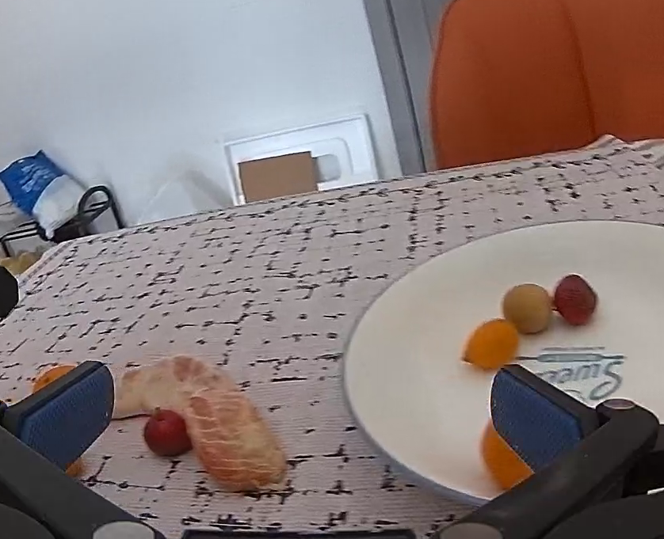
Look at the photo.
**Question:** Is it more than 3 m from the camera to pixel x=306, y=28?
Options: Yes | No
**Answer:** No

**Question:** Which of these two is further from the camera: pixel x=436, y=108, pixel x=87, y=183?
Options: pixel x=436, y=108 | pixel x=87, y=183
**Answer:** pixel x=87, y=183

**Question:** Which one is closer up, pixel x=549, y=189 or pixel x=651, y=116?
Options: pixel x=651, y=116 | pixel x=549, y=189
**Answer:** pixel x=549, y=189

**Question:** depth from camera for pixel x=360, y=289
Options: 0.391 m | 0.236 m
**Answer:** 0.391 m

